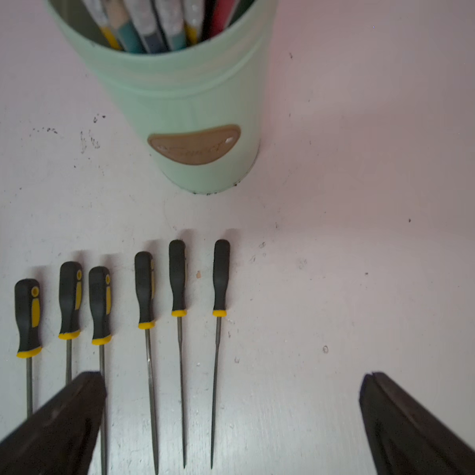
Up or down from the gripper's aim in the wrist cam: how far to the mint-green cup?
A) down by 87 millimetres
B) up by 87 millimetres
B)
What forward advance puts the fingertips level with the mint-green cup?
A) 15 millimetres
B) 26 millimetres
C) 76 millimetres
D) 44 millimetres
C)
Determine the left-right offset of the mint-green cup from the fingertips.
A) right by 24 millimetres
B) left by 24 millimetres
B)
